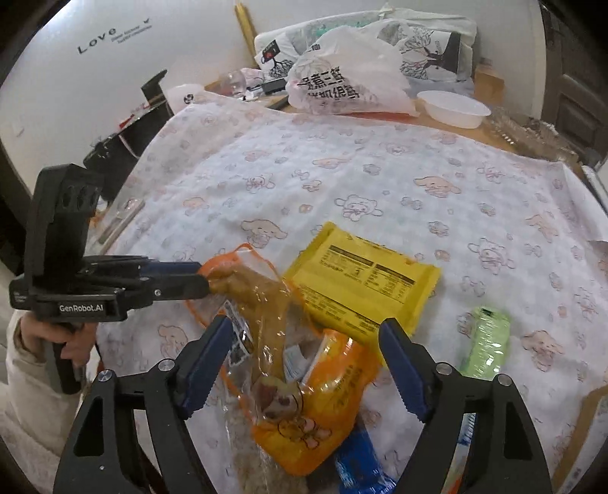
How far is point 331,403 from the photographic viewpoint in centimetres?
9.9

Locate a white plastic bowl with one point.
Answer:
[456, 108]

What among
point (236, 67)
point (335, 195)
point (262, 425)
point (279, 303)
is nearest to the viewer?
point (262, 425)

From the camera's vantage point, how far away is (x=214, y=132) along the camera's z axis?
1.305 feet

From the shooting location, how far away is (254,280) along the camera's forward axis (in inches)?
6.24

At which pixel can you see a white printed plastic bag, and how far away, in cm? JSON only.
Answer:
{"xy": [350, 87], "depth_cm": 28.5}

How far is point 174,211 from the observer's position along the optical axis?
0.957ft

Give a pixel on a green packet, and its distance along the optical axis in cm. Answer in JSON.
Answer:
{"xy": [486, 342], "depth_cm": 10.5}

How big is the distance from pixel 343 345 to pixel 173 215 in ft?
0.933

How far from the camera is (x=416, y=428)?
0.097 m

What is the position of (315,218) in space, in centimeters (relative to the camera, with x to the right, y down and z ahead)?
(1.2, -3.7, 21.5)

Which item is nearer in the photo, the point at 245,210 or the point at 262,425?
the point at 262,425

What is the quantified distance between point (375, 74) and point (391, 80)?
0.033 meters

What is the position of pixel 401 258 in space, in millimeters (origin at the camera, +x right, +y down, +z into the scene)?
(68, 0, 151)

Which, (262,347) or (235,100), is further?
(235,100)

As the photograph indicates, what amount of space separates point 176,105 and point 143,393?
1786mm

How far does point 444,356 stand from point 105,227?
53.7 centimetres

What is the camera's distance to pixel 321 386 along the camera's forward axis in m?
0.104

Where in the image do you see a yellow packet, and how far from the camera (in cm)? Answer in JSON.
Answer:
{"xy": [361, 289], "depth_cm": 14.4}

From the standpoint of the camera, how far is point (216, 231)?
23.9 cm

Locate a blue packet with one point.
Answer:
(361, 467)

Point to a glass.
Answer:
(236,82)

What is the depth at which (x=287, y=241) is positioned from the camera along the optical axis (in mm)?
206
